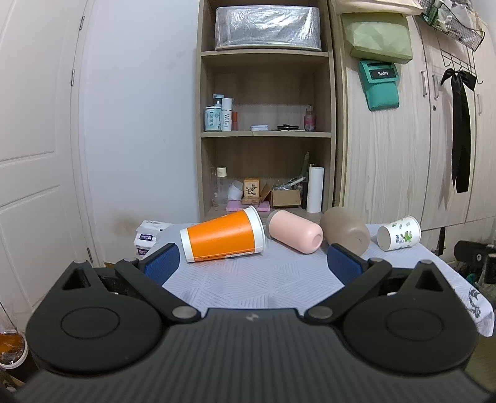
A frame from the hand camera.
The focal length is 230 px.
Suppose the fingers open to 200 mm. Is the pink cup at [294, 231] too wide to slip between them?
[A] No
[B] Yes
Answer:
A
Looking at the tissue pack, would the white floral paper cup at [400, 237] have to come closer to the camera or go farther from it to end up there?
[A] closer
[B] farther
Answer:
B
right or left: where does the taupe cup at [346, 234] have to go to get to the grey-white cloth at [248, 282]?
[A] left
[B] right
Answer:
A
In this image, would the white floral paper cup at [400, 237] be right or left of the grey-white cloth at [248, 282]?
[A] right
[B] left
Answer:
A
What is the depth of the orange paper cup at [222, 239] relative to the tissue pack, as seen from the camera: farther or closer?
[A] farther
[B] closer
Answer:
B
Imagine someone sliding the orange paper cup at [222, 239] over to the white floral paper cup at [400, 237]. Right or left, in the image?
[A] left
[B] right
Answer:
B
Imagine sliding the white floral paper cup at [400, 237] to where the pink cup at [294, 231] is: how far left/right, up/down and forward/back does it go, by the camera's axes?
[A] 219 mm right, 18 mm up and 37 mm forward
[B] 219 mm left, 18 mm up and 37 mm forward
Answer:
B
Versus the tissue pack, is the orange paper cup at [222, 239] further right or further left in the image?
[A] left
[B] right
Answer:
B
